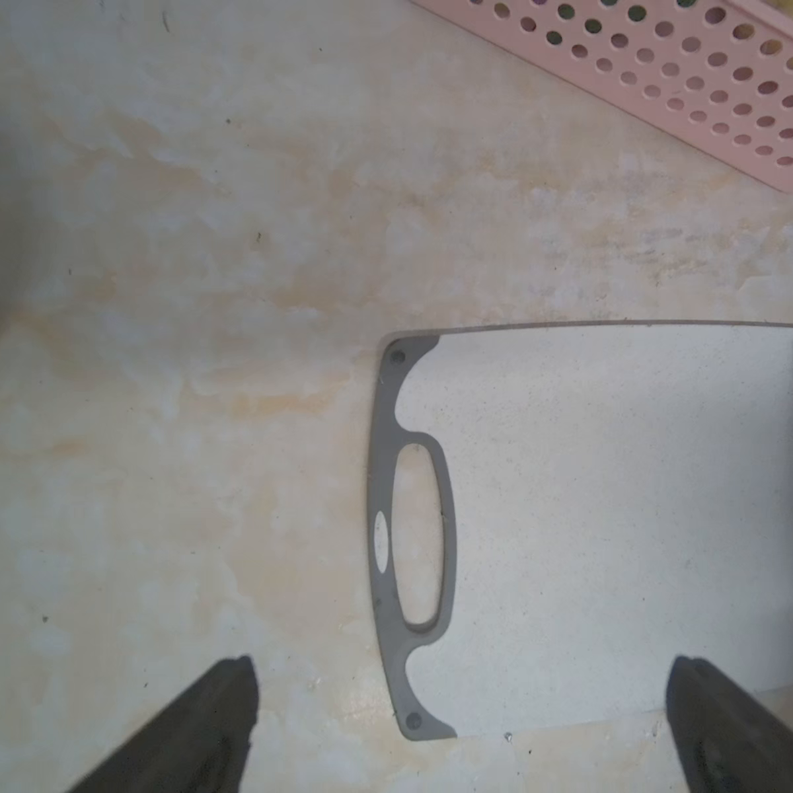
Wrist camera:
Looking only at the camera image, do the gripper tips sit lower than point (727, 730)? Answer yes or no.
no
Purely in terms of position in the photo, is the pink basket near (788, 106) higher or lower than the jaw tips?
higher
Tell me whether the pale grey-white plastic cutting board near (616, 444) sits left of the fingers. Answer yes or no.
no
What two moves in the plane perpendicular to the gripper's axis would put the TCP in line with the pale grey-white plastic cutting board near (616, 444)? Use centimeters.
right 9.9 cm; down 4.3 cm
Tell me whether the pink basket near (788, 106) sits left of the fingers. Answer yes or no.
no
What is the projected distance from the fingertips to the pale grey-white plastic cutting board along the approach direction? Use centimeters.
about 15.3 cm
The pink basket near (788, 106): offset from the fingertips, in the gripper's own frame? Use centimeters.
right 16.9 cm; up 11.4 cm; forward 19.3 cm
